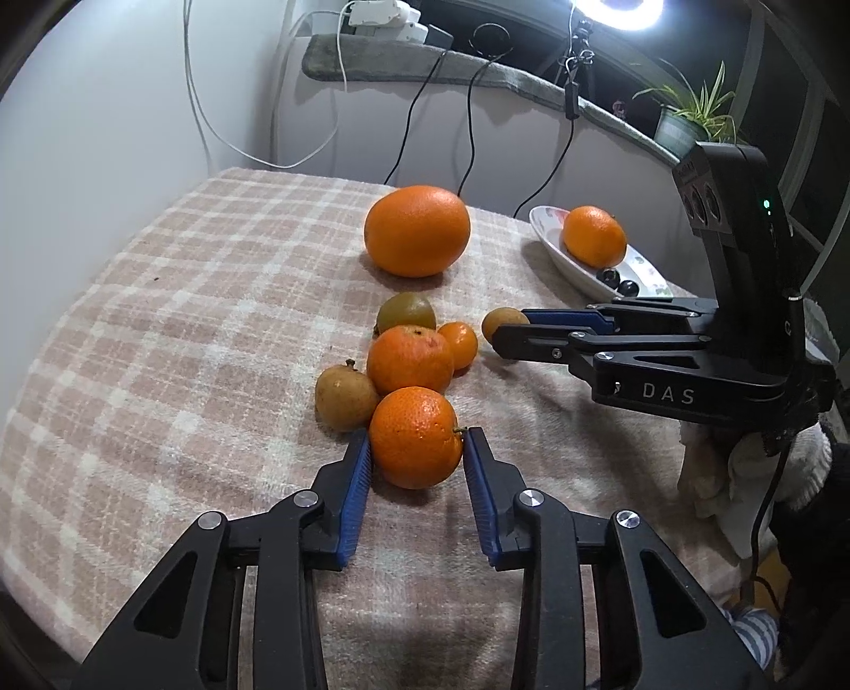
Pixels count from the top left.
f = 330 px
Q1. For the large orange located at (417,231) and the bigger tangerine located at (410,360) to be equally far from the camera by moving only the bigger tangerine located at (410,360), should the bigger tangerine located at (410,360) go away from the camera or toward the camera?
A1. away from the camera

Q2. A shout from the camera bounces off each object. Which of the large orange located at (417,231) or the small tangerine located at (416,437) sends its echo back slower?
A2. the large orange

